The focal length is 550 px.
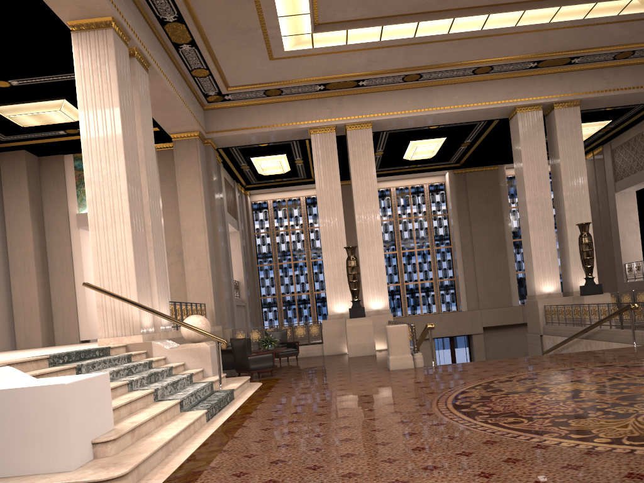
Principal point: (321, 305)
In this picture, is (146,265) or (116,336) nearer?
(116,336)

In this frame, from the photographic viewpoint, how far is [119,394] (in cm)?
630

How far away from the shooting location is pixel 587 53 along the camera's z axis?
14.5 m

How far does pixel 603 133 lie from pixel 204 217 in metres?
14.3

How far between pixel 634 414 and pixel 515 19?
35.0ft

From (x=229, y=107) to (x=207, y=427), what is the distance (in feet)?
38.0

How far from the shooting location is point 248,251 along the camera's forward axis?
71.3 ft

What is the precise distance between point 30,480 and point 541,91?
51.2ft

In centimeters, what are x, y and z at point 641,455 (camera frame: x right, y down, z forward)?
(214, 100, 371)

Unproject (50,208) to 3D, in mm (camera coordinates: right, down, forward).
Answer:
(-7686, -2737, 15694)

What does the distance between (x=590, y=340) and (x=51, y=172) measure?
48.4 ft

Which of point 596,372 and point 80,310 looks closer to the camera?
point 596,372

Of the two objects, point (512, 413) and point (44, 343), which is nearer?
point (512, 413)

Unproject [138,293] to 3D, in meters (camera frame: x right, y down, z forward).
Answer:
(-3.04, -0.19, 9.17)

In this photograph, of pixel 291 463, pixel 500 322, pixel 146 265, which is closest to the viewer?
pixel 291 463

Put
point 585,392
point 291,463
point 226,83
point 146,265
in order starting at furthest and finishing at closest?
point 226,83, point 146,265, point 585,392, point 291,463

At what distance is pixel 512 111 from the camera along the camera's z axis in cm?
1568

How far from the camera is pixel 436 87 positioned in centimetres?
1531

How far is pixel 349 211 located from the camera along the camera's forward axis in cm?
2221

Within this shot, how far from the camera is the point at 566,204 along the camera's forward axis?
15351mm

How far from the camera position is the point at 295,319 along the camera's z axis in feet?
75.0

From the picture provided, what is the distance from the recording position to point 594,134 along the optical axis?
19.6 m

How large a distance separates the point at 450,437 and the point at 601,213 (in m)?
19.6
